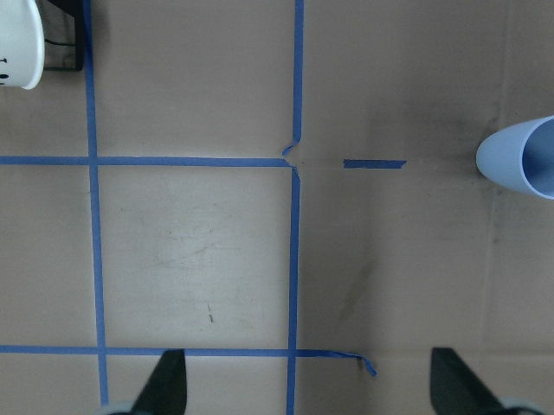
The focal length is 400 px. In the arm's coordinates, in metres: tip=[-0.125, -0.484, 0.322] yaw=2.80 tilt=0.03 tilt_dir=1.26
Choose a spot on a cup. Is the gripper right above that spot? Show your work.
Cup: at (516, 156)
Spot straight below the gripper: (289, 221)
Gap right in the image ≈ 0.209 m
Gap up in the image ≈ 0.076 m
Image right, in the arm's axes = (cos(yaw), sin(yaw)) = (cos(2.80), sin(2.80)) = (-0.942, 0.335)
Image up, in the arm's axes = (-sin(yaw), cos(yaw)) = (-0.335, -0.942)
Move = gap right × image right + gap up × image up = 0.209 × (-0.942, 0.335) + 0.076 × (-0.335, -0.942) = (-0.222, -0.002) m
New position = tip + move = (-0.125, -0.484) + (-0.222, -0.002) = (-0.347, -0.486) m
Length of the move = √((-0.222)² + (-0.002)²) = 0.222 m
Lined up (within 0.02 m)? 0.222 ≥ 0.02, so no
